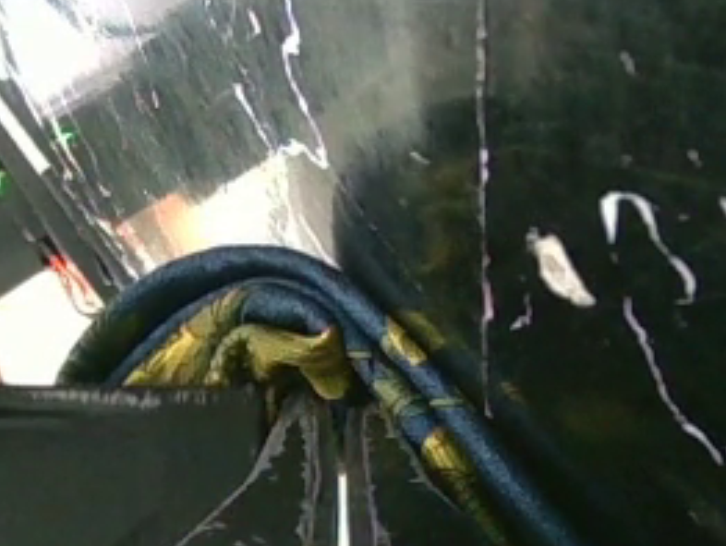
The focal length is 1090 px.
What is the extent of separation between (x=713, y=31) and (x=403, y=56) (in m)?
0.04

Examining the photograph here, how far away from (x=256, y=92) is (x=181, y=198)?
0.289 feet

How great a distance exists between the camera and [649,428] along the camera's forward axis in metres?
0.09

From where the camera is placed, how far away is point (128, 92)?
19.4cm

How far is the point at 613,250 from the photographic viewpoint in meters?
0.07

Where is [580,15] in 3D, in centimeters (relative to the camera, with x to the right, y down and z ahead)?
(1.2, -1.5, 6.1)

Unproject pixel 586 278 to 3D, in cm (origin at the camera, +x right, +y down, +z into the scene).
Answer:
(1.6, 0.0, 7.9)

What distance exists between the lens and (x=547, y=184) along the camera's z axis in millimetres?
76

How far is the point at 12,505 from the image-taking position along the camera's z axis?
0.391 feet

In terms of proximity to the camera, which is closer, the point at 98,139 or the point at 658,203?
the point at 658,203

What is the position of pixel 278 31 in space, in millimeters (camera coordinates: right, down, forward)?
(-8, -24, 107)

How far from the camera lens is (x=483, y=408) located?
0.12 meters

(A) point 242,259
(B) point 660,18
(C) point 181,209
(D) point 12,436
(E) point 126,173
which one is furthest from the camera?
(E) point 126,173

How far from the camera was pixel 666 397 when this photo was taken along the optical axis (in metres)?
0.08

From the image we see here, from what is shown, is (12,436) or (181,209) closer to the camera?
(12,436)

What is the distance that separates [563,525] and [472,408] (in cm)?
1.8

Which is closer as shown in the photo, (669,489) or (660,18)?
(660,18)

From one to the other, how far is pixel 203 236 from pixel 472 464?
108mm

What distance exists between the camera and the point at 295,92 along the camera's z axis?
113 millimetres

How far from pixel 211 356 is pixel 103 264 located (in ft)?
1.13

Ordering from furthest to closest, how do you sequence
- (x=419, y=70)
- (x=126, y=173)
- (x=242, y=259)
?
(x=126, y=173), (x=242, y=259), (x=419, y=70)

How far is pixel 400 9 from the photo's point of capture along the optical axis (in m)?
0.08
